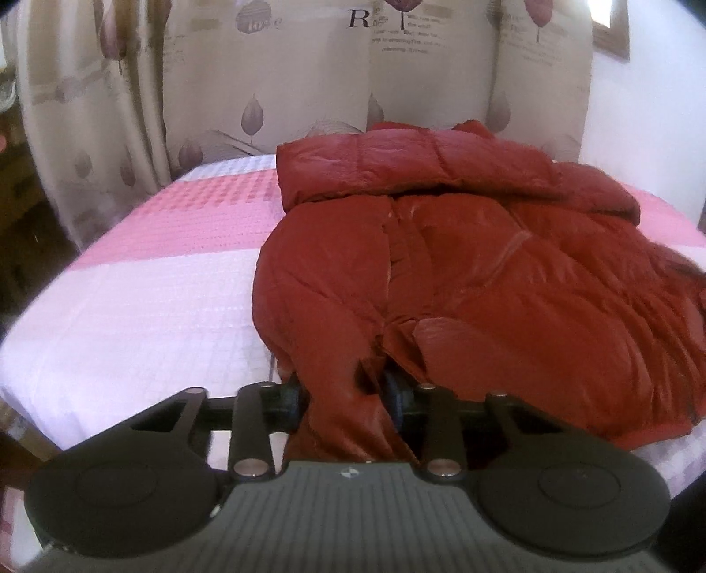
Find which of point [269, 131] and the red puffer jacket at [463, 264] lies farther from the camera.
point [269, 131]
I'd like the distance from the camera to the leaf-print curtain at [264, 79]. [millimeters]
578
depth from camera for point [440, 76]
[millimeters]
553
